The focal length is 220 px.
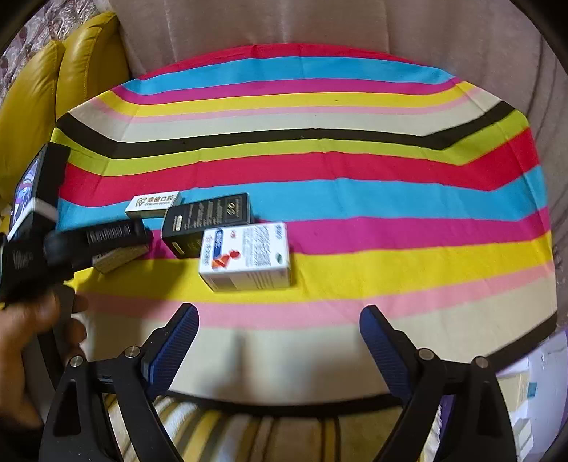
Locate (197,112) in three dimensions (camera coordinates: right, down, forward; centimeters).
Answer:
(-17.6, -24.9, 39.5)

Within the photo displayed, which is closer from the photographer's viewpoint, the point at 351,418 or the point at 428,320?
the point at 351,418

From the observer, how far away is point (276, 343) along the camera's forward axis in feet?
0.509

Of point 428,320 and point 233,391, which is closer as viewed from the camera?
point 233,391

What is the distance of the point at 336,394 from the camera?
5.00 inches

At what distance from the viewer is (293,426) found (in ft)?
0.368

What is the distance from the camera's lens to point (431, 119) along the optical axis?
1.151 feet

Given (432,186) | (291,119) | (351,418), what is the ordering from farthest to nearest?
(291,119), (432,186), (351,418)

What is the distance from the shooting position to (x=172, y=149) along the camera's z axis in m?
0.346

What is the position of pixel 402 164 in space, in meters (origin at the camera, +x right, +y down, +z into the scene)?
(0.178, -0.102, 0.292)

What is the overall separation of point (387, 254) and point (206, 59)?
21.72 inches

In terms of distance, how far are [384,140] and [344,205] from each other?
0.192 m

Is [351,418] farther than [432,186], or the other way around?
[432,186]

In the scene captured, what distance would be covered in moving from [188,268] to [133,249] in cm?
6.9

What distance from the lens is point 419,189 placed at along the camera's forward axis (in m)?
0.257

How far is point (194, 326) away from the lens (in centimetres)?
10.4

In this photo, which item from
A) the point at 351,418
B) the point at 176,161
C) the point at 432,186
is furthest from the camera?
the point at 176,161

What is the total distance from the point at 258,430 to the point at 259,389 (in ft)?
0.111

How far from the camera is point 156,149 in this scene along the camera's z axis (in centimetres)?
34.6

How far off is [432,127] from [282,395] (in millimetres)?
499

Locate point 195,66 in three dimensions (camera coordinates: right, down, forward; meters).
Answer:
(-0.206, -0.400, 0.399)

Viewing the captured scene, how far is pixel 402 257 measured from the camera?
0.640 ft
